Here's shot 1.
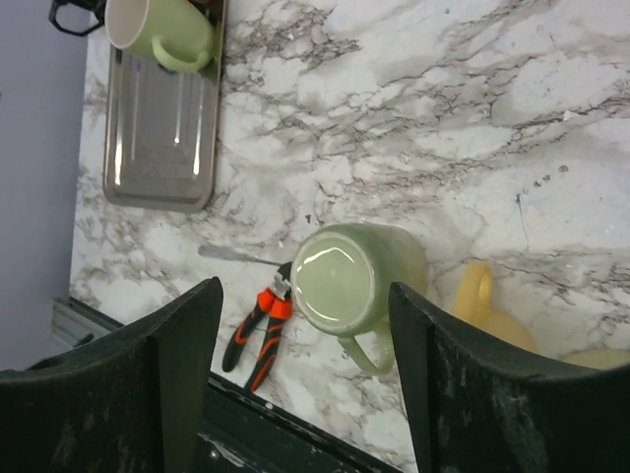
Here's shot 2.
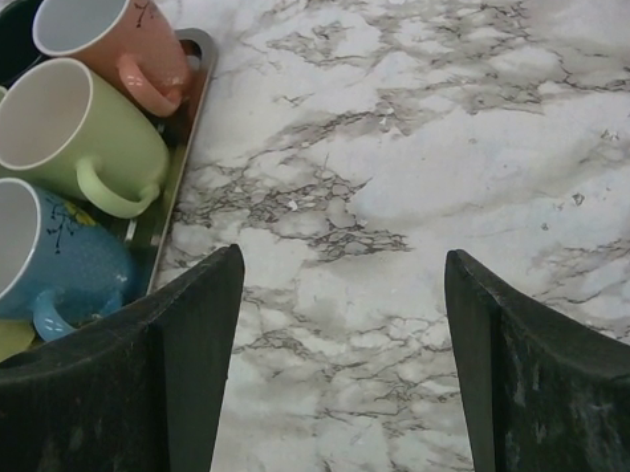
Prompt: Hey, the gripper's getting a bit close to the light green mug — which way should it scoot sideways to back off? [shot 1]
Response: right

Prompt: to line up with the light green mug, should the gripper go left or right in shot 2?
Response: left

